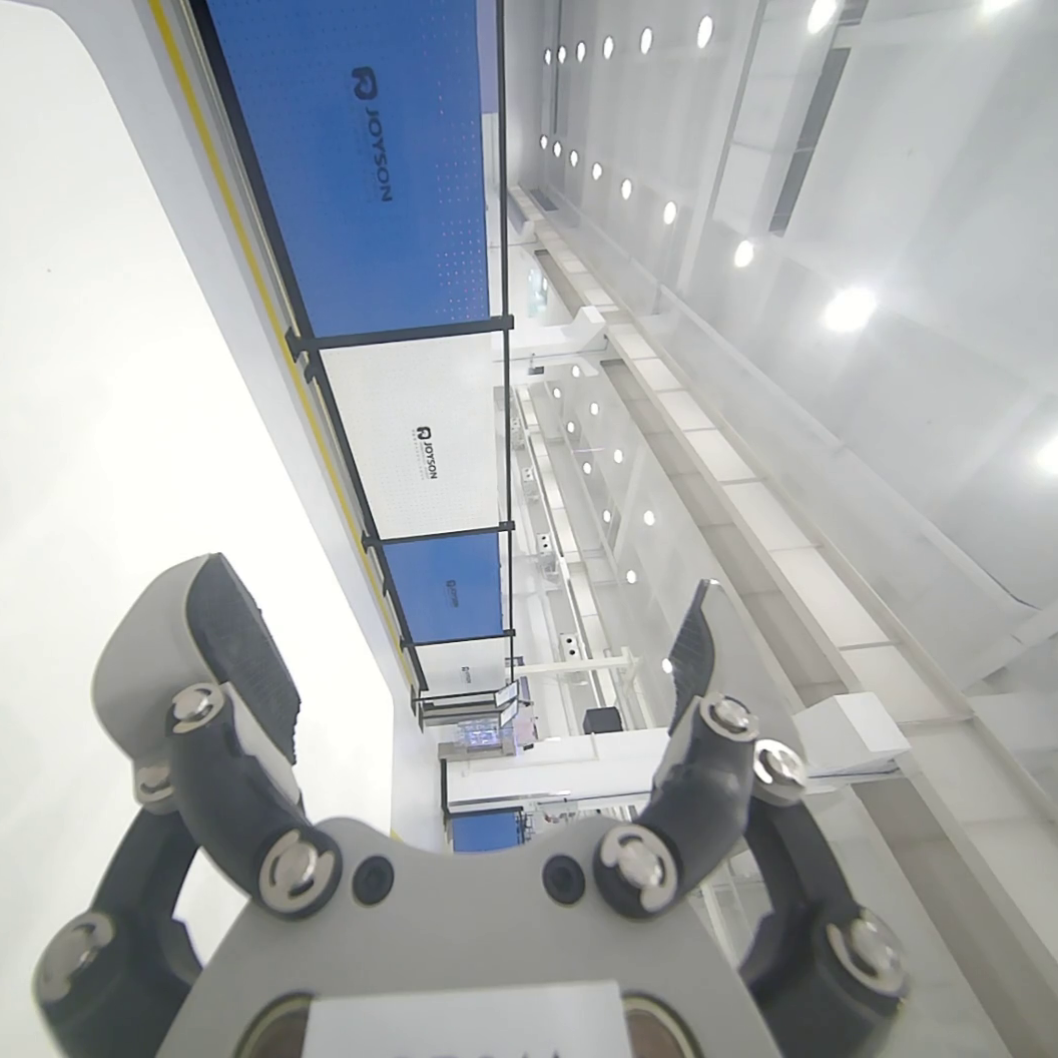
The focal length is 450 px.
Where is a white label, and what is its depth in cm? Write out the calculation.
Pixel: (544, 1019)
Edge pixels: (309, 1019), (623, 1019)
Apparent size = 623 - 309 = 314 px
Actual size ≈ 3.3 cm
Depth = focal length × actual size / apparent size = 450 × 3.3 / 314 = 4.7 cm
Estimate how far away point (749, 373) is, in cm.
404.4
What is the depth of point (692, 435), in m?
4.433
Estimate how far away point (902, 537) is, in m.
3.015
